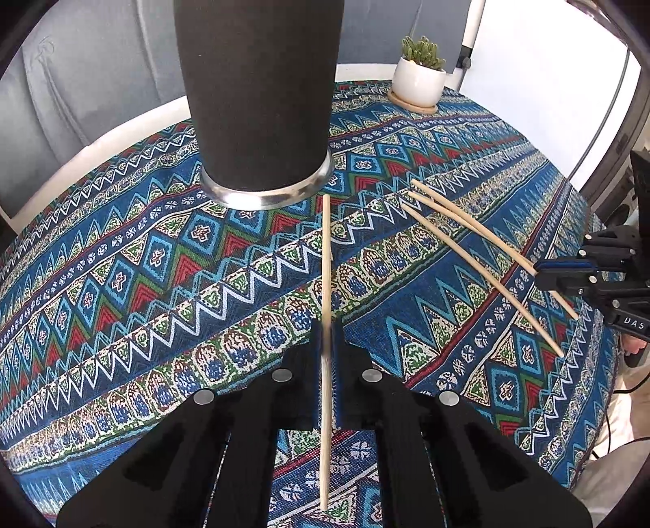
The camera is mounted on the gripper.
For my depth test, please say which of the point at 120,264 and the point at 172,174 is the farther object. -> The more distant is the point at 172,174.
For my depth test, please say which of the point at 300,323 and the point at 456,394 is the farther object. -> The more distant is the point at 300,323.
For my depth test, please say which of the point at 434,230 and the point at 266,274 is the farther object. -> The more distant is the point at 434,230.
